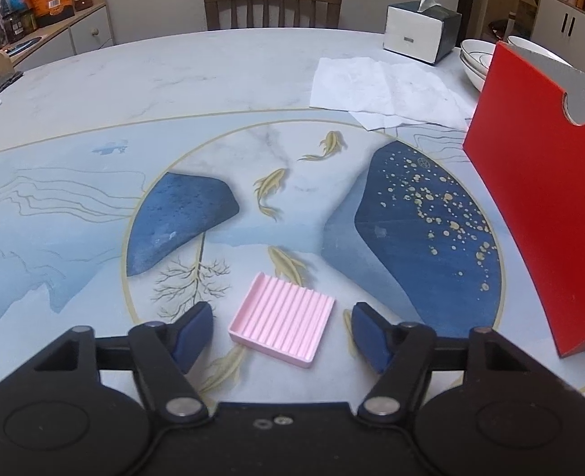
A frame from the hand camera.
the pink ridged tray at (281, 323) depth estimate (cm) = 15.9
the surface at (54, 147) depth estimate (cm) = 26.6
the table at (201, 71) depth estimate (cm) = 36.2
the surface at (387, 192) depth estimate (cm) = 23.1
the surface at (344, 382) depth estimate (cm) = 14.6
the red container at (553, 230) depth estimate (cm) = 16.2
